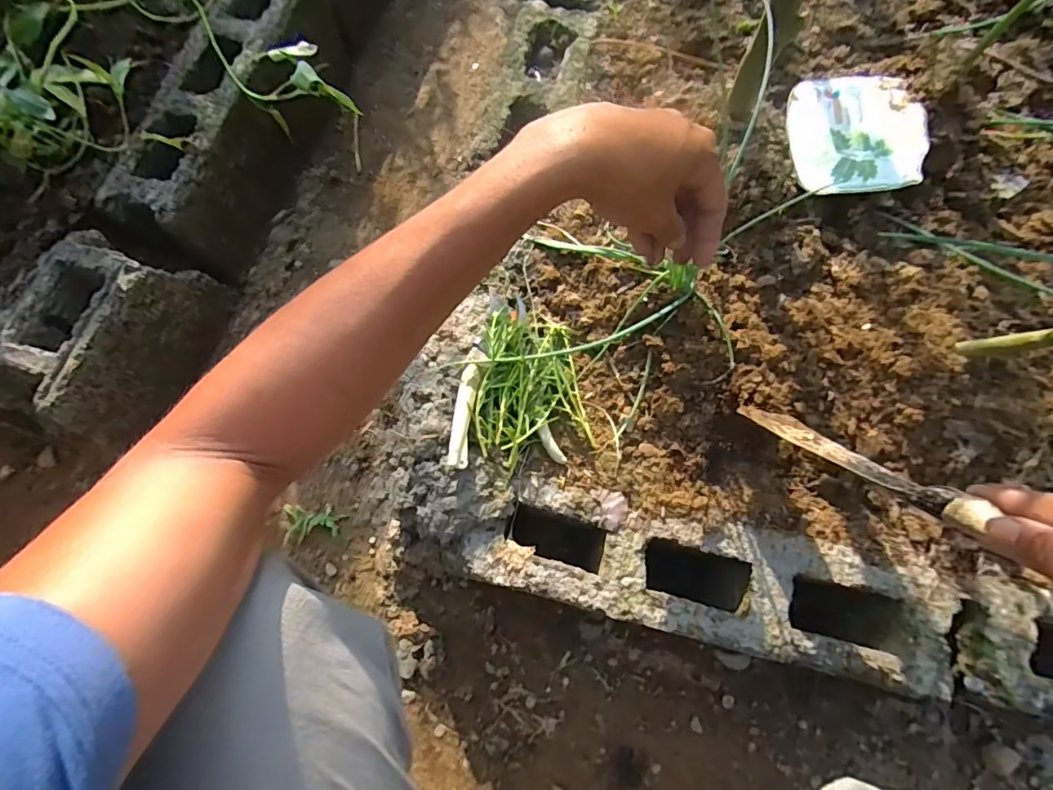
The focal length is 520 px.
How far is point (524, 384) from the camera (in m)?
0.42
